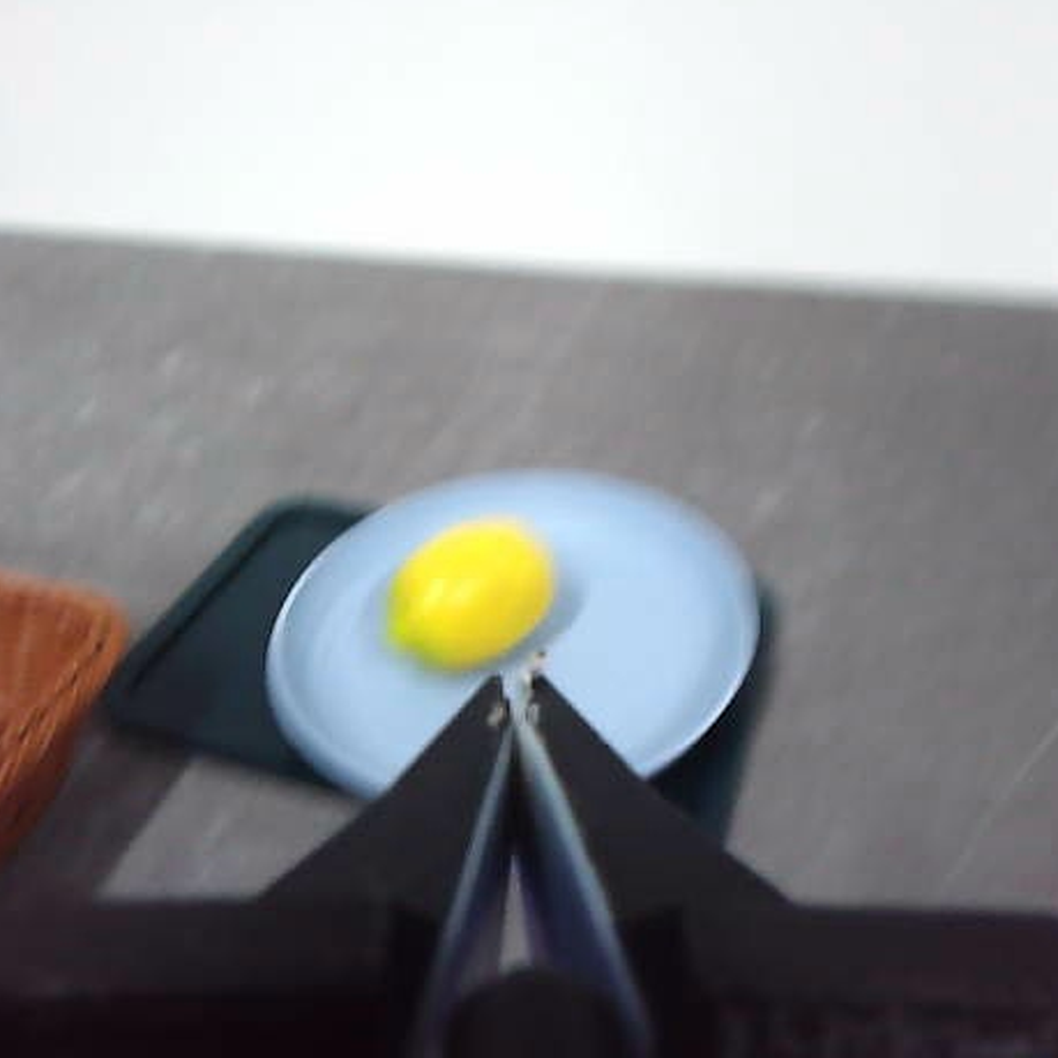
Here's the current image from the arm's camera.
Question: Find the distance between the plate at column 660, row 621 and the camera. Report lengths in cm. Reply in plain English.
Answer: Seen from the camera, the plate at column 660, row 621 lies at a depth of 45.1 cm.

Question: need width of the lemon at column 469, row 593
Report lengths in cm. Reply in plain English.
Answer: The breadth of the lemon at column 469, row 593 is about 7.1 cm.

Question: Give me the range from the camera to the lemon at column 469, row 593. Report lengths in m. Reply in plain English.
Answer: Along the camera's viewing axis, the lemon at column 469, row 593 is 0.411 m out.

